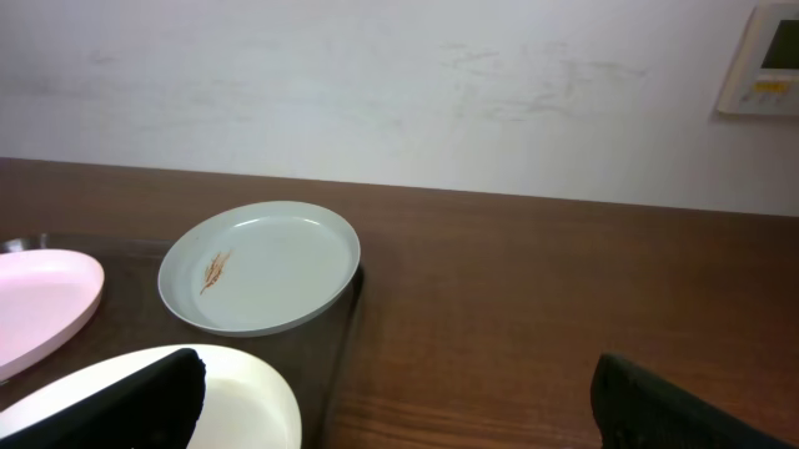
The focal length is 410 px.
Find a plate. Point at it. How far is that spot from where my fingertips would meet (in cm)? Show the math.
Where the fingertips would meet: pixel (395, 371), depth ~ 9.5 cm
Plate: pixel (259, 268), depth ~ 40.8 cm
Ahead = object depth - fingertip depth = 40.8 - 9.5 = 31.3 cm
Right of the fingertips ~ -13.8 cm
Down from the fingertips ~ 1.1 cm
Total distance = sqrt(ahead**2 + right**2 + down**2) = sqrt(31.3**2 + (-13.8)**2 + 1.1**2) = 34.2 cm
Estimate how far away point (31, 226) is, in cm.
50.2
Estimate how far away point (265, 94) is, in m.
0.601
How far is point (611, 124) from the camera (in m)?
0.548
